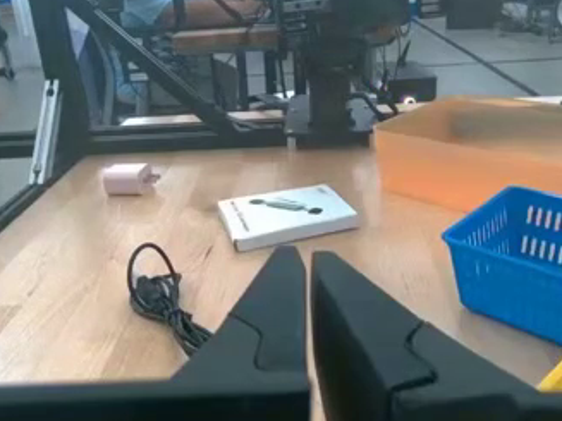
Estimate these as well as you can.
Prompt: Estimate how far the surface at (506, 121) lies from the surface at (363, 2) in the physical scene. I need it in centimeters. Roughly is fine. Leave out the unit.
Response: 25

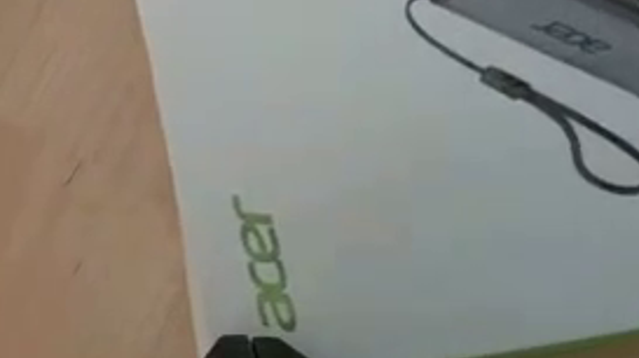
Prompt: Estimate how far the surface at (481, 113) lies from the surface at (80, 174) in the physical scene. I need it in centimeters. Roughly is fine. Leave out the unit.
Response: 6

